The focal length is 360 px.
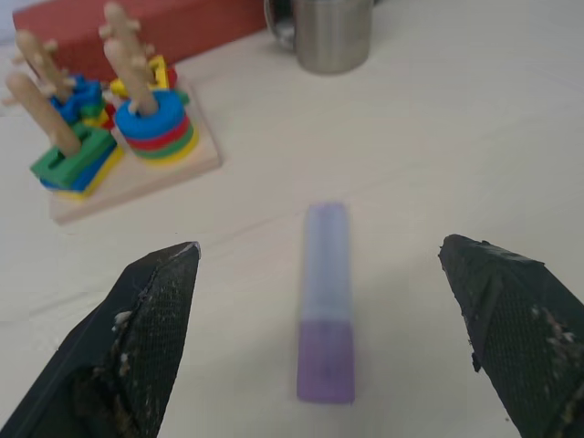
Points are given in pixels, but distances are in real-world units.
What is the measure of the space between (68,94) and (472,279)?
32.7 centimetres

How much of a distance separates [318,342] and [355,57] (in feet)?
0.856

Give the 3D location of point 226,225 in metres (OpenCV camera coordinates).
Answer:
(-0.046, 0.004, 0.249)

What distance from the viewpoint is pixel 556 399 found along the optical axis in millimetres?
62

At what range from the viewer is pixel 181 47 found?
37.0 centimetres

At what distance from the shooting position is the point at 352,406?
0.171 metres

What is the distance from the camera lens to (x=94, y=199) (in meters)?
0.269

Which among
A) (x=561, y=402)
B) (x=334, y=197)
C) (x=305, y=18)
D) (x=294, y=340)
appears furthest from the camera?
(x=305, y=18)

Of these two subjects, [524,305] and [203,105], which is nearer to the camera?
[524,305]

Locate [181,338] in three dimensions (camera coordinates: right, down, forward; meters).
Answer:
(-0.027, 0.028, 0.086)

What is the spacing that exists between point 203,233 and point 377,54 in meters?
0.244

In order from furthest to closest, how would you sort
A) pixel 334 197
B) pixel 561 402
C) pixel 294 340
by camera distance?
pixel 334 197
pixel 294 340
pixel 561 402

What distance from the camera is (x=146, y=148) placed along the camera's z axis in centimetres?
26.9

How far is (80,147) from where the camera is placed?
0.880 ft

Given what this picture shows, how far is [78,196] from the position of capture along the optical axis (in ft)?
0.888

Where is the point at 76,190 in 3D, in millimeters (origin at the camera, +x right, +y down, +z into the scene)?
(-163, -23, 268)

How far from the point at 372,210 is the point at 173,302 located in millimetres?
177

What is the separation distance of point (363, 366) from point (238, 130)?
8.41 inches

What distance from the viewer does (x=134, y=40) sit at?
0.913 feet

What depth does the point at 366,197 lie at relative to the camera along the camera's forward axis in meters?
0.244

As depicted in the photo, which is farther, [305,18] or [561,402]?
[305,18]

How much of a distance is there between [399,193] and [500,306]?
0.173 m
